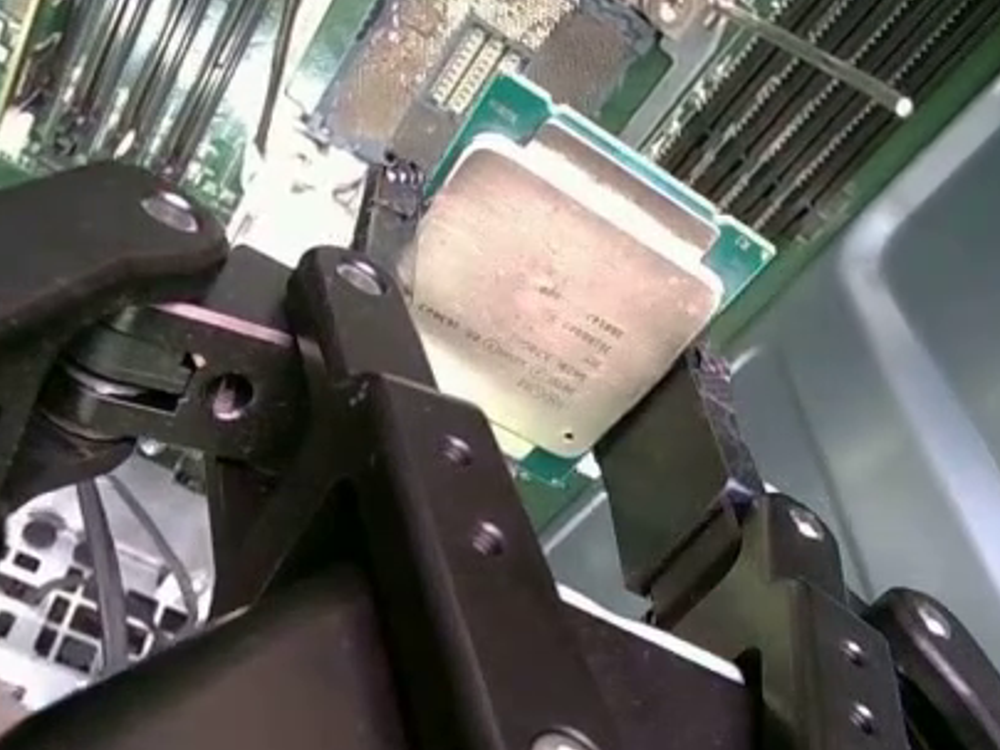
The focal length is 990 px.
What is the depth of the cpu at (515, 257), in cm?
15.1
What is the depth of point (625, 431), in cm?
15.9
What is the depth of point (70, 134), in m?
0.210
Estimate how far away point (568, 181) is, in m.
0.136
